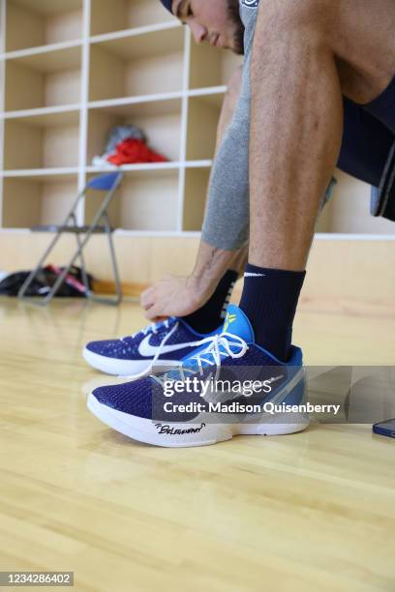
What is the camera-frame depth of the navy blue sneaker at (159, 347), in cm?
111.1
